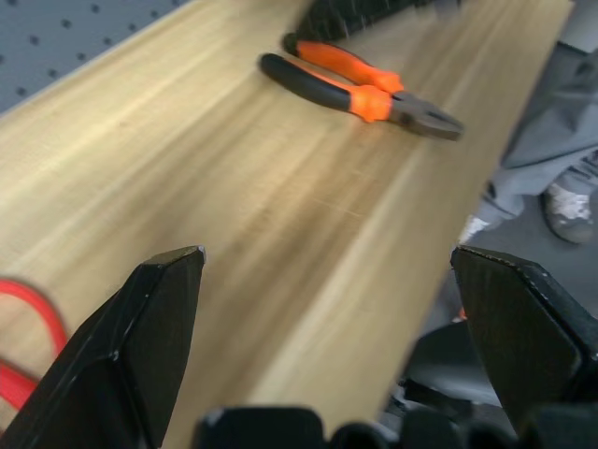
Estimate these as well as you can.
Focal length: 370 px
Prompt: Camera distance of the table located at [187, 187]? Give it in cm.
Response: 22.2 cm.

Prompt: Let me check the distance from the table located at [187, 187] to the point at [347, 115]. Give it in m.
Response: 0.122 m.

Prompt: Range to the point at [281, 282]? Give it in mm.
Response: 197 mm.

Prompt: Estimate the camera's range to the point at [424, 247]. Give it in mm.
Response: 215 mm.

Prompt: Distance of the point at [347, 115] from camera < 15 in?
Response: Yes.

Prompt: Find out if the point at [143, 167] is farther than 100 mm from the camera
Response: Yes.

